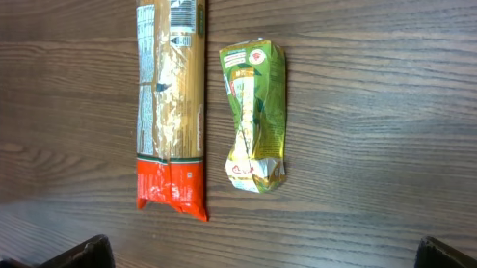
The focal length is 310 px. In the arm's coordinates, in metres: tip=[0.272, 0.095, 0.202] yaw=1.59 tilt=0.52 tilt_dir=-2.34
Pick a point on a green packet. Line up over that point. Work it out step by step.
Green packet: pixel (252, 60)
Where the gripper would land: (349, 163)
Offset right in the image ≈ -0.079 m
Offset up in the image ≈ 0.094 m
Image right, in the arm's axes = (cos(yaw), sin(yaw)) = (cos(1.59), sin(1.59)) = (-0.019, 1.000)
Image up, in the arm's axes = (-sin(yaw), cos(yaw)) = (-1.000, -0.019)
Move = offset right · image right + offset up · image up = -0.079 · (-0.019, 1.000) + 0.094 · (-1.000, -0.019) = (-0.092, -0.081) m
Goal = tip + move = (0.272, 0.095) + (-0.092, -0.081) = (0.180, 0.014) m
Distance to move = √((-0.092)² + (-0.081)²) = 0.123 m
Lined up before moving (within 0.02 m)? 0.123 ≥ 0.02, so no
